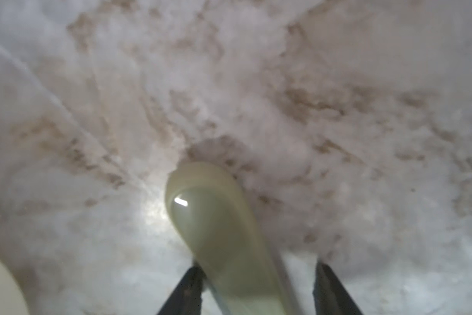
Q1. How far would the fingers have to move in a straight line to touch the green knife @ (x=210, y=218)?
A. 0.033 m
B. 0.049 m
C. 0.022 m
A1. A. 0.033 m

